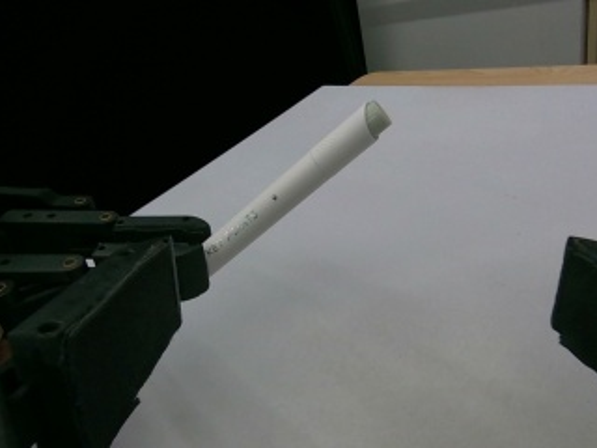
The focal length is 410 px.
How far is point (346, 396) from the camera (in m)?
0.21
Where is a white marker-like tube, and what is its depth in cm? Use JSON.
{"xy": [359, 129], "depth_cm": 13.3}
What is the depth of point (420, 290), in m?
0.25
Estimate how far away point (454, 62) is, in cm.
157.8
